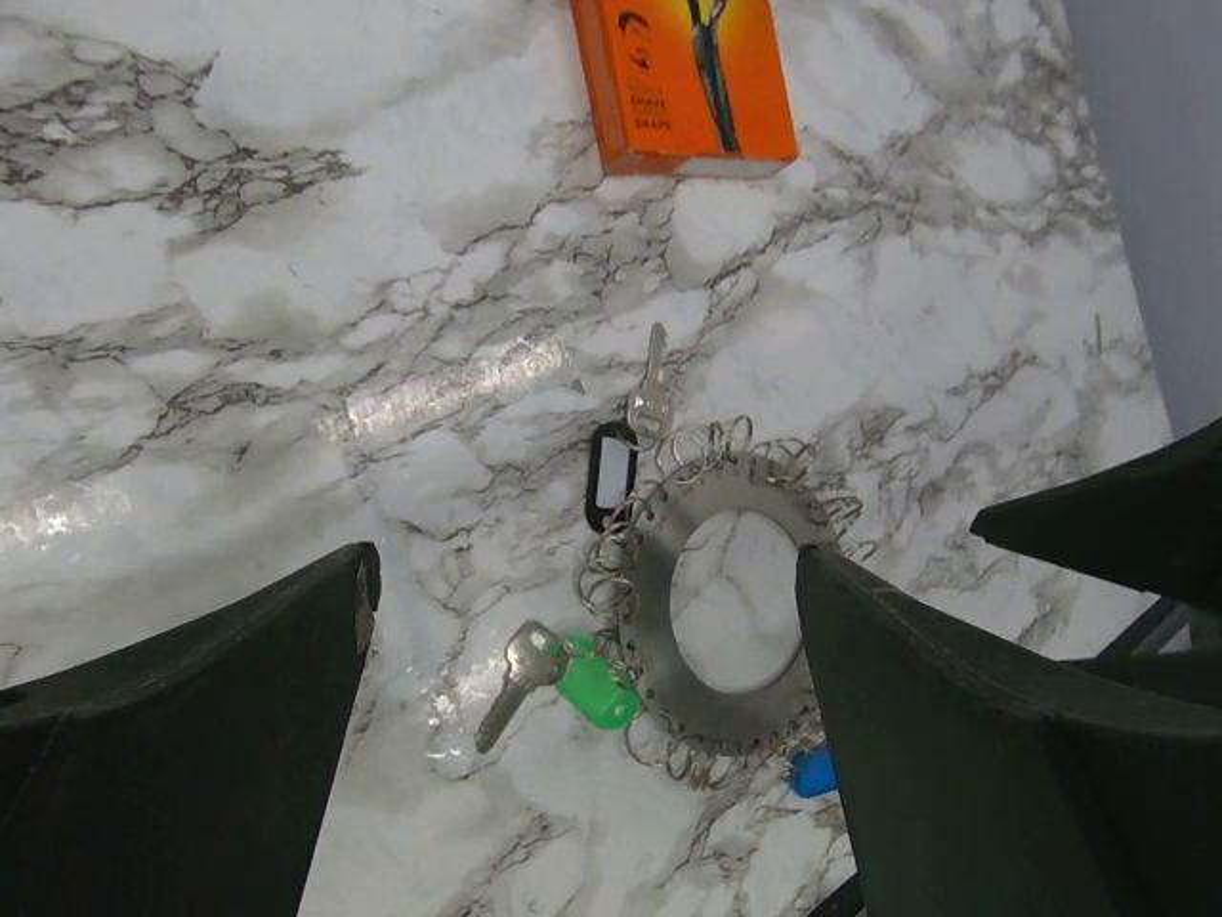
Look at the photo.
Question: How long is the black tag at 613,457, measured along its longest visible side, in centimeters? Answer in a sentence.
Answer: The estimated length of the black tag at 613,457 is 4.3 centimeters.

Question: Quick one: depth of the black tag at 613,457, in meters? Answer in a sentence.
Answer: From the lens, the black tag at 613,457 is about 0.323 meters away.

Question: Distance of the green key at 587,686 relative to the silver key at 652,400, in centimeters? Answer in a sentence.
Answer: Taking depth into account, the silver key at 652,400 and the green key at 587,686 are 12.7 centimeters apart.

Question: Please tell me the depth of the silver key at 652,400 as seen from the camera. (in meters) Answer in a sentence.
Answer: In this image, the depth of the silver key at 652,400 is roughly 0.336 meters.

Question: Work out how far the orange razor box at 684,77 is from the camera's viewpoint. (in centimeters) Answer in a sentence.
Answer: Seen from the camera, the orange razor box at 684,77 lies at a depth of 33.3 centimeters.

